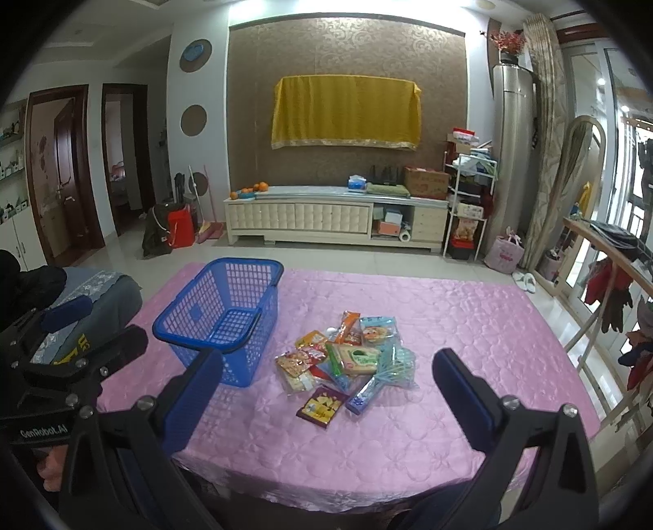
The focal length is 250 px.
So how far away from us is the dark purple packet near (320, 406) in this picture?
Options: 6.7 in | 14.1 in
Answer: 14.1 in
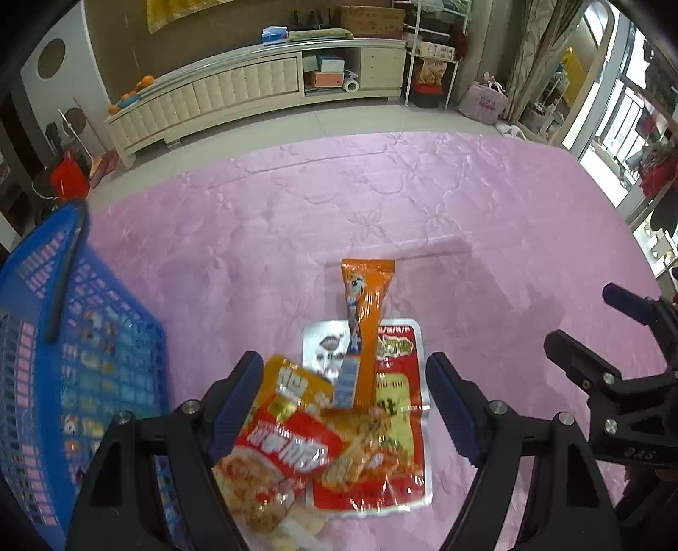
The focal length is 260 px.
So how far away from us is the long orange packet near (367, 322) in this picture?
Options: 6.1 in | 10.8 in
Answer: 6.1 in
